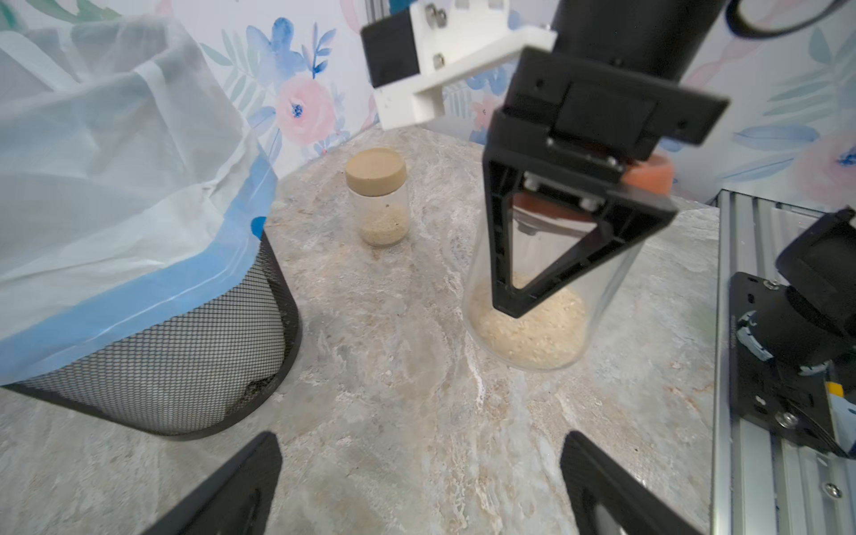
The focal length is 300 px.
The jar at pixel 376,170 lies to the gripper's left.
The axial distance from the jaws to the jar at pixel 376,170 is 334 mm.
